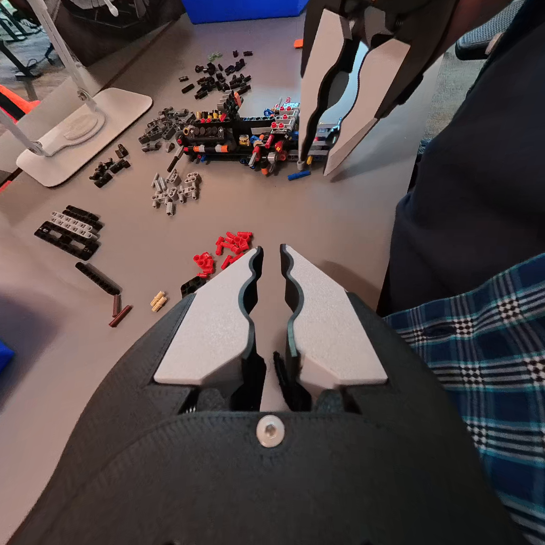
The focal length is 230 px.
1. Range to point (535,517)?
About 7.3cm.
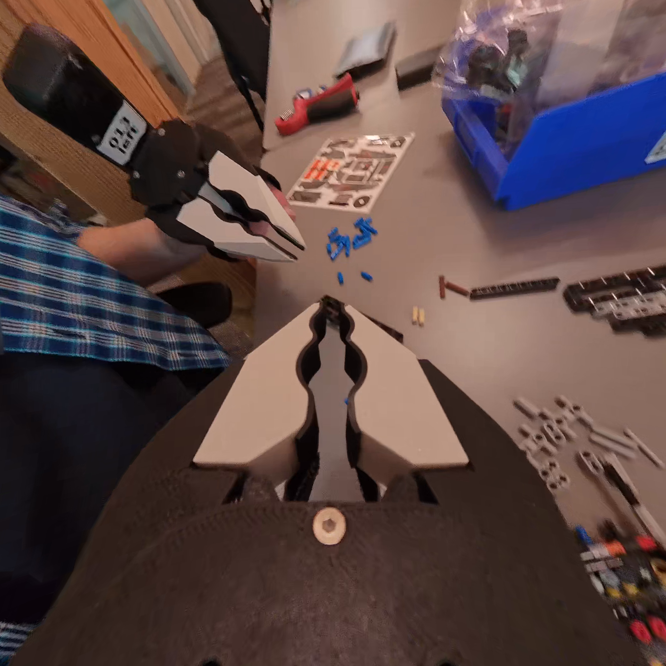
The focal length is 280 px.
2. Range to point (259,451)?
About 6.6cm.
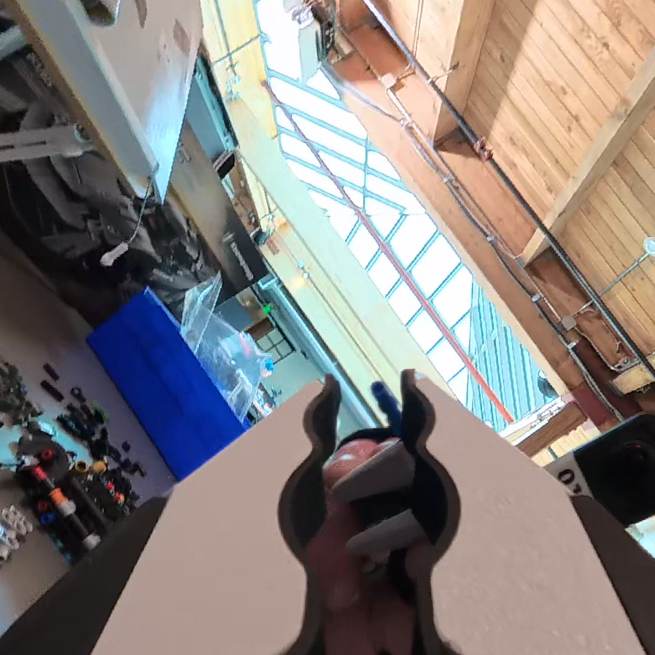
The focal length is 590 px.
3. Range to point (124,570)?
About 7.8cm.
